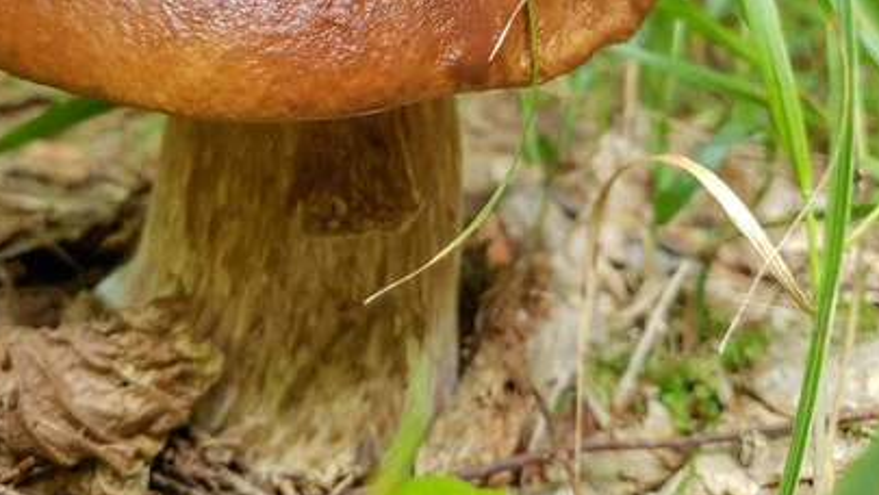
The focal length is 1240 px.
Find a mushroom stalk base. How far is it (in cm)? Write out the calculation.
Location: (307, 274)
Endpoints: (307, 122), (311, 470)
Size in the image = √((311 − 307)² + (470 − 122)²) = 348 px
Real size ≈ 6.5 cm
Depth = focal length × real size / size in the image = 1240 × 6.5 / 348 = 23.2 cm
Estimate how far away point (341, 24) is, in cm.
17.6
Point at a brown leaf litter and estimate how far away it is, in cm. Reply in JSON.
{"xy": [64, 402], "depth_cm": 21.5}
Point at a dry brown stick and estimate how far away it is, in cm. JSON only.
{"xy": [717, 435], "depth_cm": 22.1}
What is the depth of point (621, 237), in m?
0.296
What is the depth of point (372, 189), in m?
0.226
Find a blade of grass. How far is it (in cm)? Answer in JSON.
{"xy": [841, 81], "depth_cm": 20.3}
